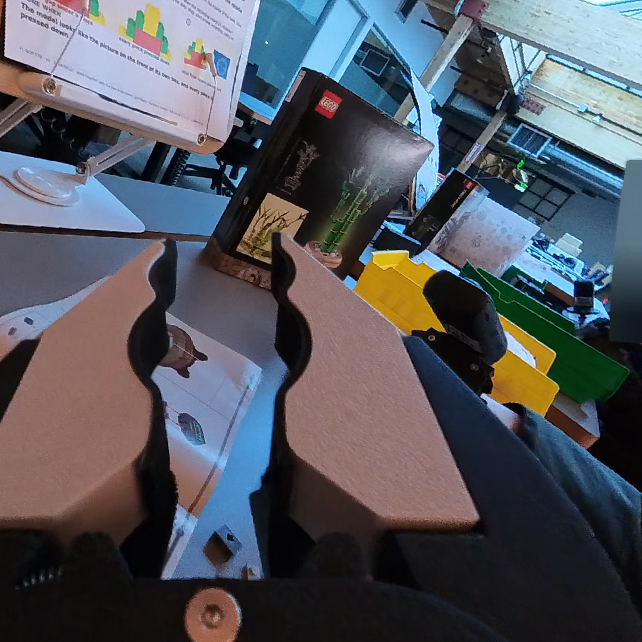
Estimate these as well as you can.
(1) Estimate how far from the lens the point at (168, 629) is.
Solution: 5.0cm
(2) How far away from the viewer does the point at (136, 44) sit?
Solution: 40.7cm
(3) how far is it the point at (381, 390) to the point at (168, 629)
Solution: 4.9cm
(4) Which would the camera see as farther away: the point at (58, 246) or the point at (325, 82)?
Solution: The point at (325, 82)
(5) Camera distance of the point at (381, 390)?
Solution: 8.7cm
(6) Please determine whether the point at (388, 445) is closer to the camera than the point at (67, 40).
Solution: Yes
